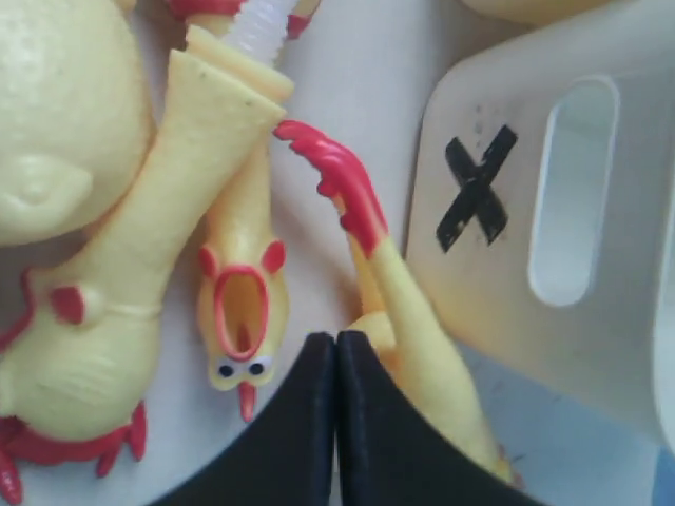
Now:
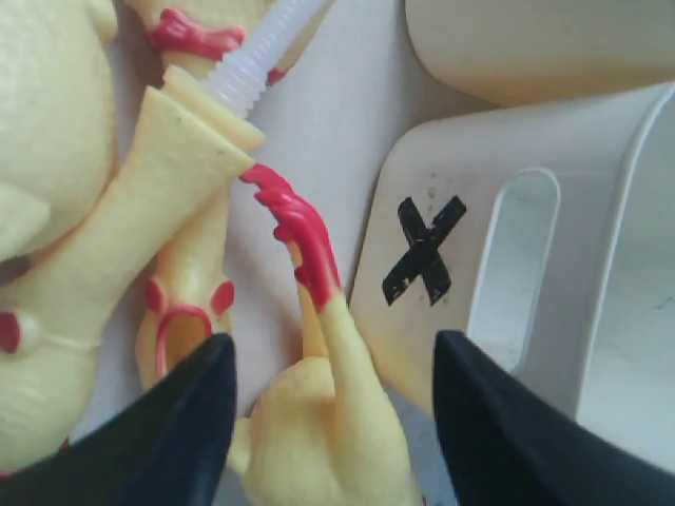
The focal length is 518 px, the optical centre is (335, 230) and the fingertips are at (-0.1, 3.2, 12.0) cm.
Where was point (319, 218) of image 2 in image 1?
[358, 161]
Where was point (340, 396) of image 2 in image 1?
[399, 341]
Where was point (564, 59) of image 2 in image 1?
out of view
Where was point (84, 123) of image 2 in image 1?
[113, 90]
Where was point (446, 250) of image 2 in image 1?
[499, 184]
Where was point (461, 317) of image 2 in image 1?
[521, 253]
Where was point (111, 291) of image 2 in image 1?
[164, 257]
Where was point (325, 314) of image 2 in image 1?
[374, 259]
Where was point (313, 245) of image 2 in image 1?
[354, 188]
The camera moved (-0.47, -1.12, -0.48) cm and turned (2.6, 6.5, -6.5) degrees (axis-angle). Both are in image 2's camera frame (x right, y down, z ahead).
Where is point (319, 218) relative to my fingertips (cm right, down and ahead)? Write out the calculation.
In image 1: (358, 161)
Lens distortion: small
With the camera's turn undone = (358, 161) rotated by (-2.6, -6.5, 6.5) degrees = (306, 184)
Shift in y = 184 - 218 = -34 px
Pixels from centre = 184 - 230 = -46 px
Depth = (focal length * move down - pixels from centre * move ahead) / shift = (518 * (-1.12) - (-46) * (-0.48)) / (-34) = (-580.16 - 22.08) / (-34) = -602.24 / (-34) = 17.7 cm
Right of the camera = (x - centre x) * depth / focal length = (319 - 335) * 17.7 / 518 = -0.5 cm
Down from the camera = (y - centre y) * depth / focal length = (218 - 230) * 17.7 / 518 = -0.4 cm
From the fingertips = (right, down, depth) - fingertips = (-0.5, -0.4, 17.7) - (-0.1, 3.2, 12.0) = (-0.4, -3.6, 5.7) cm
Between the fingers? no
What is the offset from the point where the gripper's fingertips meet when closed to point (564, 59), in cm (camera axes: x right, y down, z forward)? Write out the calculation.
In image 1: out of view, so can't triangulate
Depth ≈ 22.9 cm
Right of the camera = (x - centre x) * depth / focal length = (564 - 335) * 22.9 / 518 = 10.1 cm
Down from the camera = (y - centre y) * depth / focal length = (59 - 230) * 22.9 / 518 = -7.6 cm
From the fingertips = (right, down, depth) - fingertips = (10.1, -7.6, 22.9) - (-0.1, 3.2, 12.0) = (10.2, -10.8, 10.9) cm
Between the fingers? no
